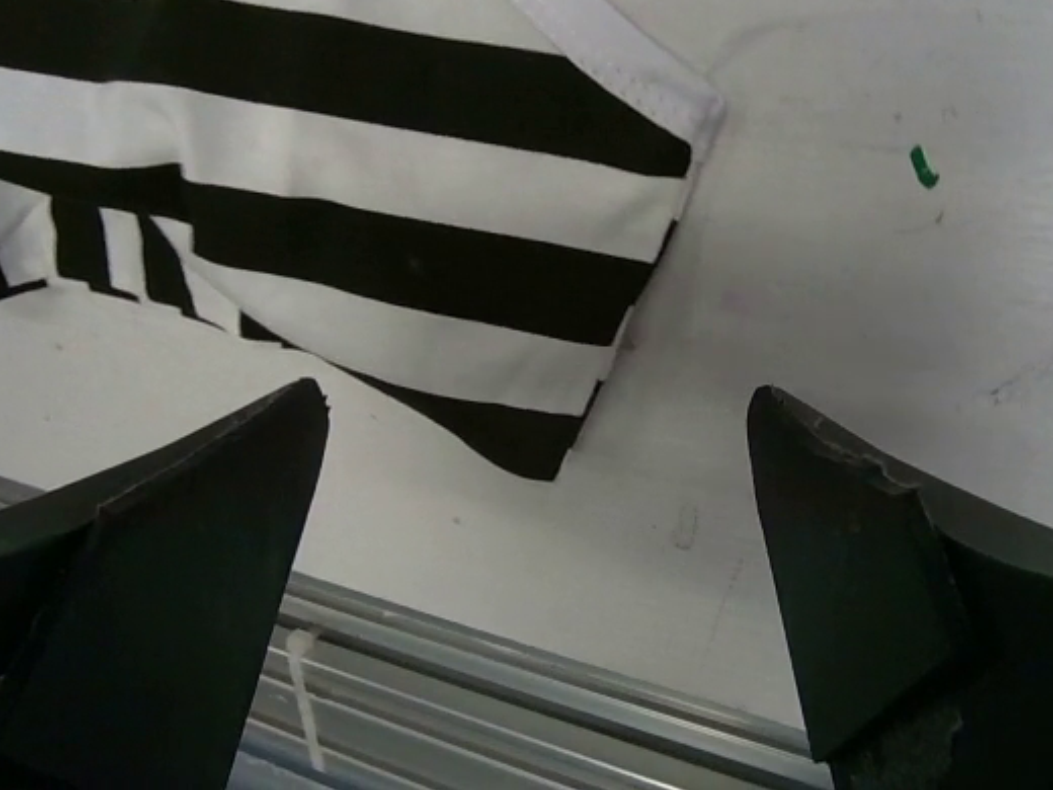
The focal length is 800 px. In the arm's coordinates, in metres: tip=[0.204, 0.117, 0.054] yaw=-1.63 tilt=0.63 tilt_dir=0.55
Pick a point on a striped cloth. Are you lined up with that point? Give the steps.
Striped cloth: pixel (231, 84)
Where the gripper would land if lowered straight down: (595, 343)
Gap right in the image: about -0.081 m
Gap up in the image: about 0.053 m
Image right, in the arm's axes = (cos(yaw), sin(yaw)) = (cos(-1.63), sin(-1.63)) = (-0.059, -0.998)
Image up, in the arm's axes = (-sin(yaw), cos(yaw)) = (0.998, -0.059)
Move = gap right * image right + gap up * image up = -0.081 * (-0.059, -0.998) + 0.053 * (0.998, -0.059) = (0.058, 0.078) m
Goal = tip + move = (0.204, 0.117) + (0.058, 0.078) = (0.262, 0.195) m
Length of the move = sqrt(0.058^2 + 0.078^2) = 0.097 m
Lined up (within 0.02 m)? 0.097 >= 0.02, so no
